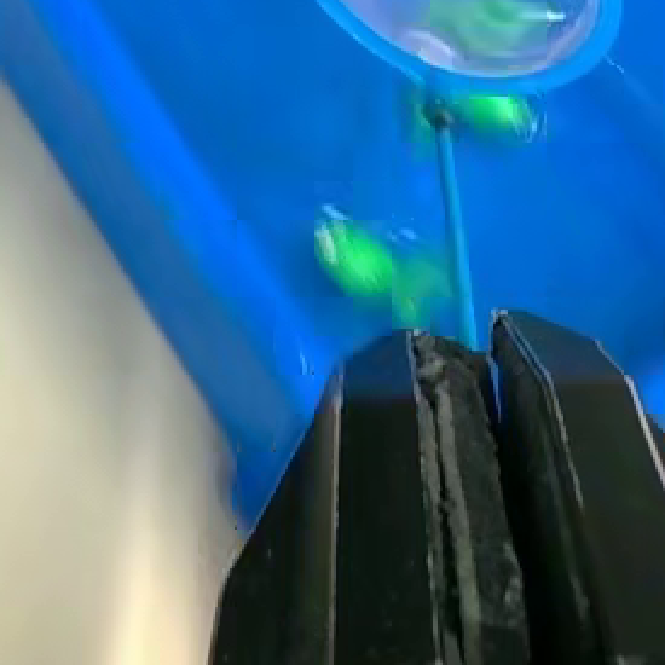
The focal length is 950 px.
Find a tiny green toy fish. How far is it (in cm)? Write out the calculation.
Pixel: (492, 22)
Opposite edges: (426, 24), (557, 24)
Size in the image = 557 − 426 = 131 px
Physical size ≈ 2.8 cm
Depth = focal length × physical size ÷ size in the image = 950 × 2.8 ÷ 131 = 20.3 cm
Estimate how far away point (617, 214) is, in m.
0.291
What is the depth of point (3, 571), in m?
0.198
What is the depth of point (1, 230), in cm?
23.6
